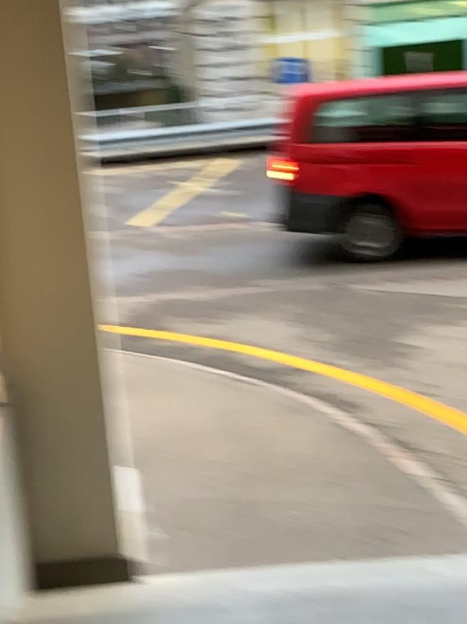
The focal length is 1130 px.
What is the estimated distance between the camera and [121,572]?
4.85 meters

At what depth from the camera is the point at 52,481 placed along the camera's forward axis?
15.5ft

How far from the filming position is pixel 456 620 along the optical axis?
280 cm

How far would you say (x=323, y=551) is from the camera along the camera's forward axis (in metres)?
4.77

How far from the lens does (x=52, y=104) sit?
4.35m

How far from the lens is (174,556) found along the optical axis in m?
4.87

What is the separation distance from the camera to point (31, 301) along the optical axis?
454cm

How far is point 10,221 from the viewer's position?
447cm
